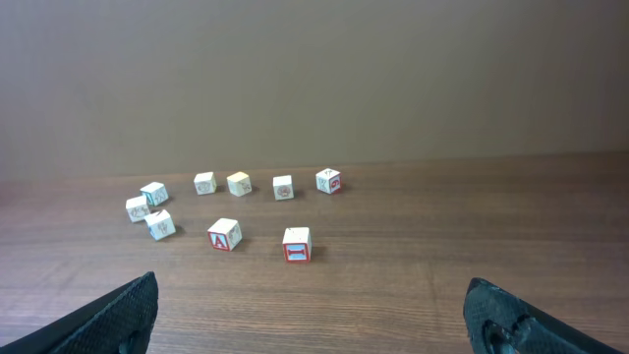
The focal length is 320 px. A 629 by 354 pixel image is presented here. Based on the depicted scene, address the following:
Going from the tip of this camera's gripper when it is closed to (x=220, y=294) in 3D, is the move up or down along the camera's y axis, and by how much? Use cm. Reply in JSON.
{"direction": "down", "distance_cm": 9.5}

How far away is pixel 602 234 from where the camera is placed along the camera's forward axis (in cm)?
36.5

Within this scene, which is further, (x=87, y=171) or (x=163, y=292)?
(x=87, y=171)

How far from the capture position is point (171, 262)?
0.409 m

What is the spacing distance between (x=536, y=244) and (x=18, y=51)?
2.970 ft

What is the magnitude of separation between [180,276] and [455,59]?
517mm

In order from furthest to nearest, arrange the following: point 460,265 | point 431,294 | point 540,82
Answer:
point 540,82
point 460,265
point 431,294

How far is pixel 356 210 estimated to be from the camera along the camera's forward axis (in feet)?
1.536

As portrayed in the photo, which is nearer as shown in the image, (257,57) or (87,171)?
(257,57)

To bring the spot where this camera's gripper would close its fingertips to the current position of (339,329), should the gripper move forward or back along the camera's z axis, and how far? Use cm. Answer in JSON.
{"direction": "forward", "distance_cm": 19.8}

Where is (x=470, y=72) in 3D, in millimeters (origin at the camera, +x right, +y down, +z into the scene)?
(261, -171, 521)

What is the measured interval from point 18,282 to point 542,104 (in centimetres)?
81.7

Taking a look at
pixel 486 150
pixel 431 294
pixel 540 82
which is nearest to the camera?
pixel 431 294

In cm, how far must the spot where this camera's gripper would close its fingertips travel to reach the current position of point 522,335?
5.3

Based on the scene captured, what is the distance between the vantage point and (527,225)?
39.5cm

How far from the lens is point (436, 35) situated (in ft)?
1.648

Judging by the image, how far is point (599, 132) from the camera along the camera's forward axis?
1.772 ft

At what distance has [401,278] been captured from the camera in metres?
0.341

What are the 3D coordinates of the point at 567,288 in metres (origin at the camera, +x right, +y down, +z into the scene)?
(0.247, 0.108, 0.304)

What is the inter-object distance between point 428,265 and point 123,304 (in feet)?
1.094

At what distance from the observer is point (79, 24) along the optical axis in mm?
562

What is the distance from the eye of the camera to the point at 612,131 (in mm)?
537

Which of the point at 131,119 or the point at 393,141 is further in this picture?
the point at 131,119

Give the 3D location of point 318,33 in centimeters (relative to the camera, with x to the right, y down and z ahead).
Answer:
(1.2, -23.4, 52.3)

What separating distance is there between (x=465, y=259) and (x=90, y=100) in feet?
2.337

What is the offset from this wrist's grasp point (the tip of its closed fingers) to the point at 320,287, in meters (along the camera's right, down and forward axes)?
(0.010, 0.084, 0.247)

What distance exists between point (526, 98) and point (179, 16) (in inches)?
23.66
